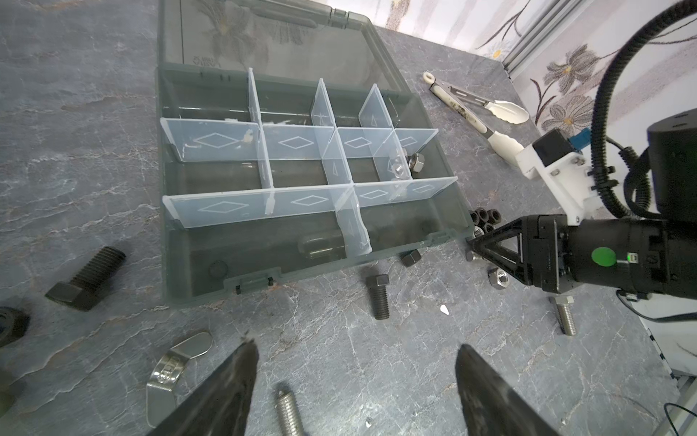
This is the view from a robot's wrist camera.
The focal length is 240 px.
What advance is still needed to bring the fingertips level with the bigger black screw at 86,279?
Around 71 millimetres.

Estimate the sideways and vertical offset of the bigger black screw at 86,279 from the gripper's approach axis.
182 millimetres left; 23 millimetres down.

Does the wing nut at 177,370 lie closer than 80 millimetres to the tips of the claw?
No.

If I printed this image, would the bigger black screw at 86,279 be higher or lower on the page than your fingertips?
Higher.

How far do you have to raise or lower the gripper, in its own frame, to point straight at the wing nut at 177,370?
77 millimetres down.

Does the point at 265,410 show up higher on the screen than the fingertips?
No.

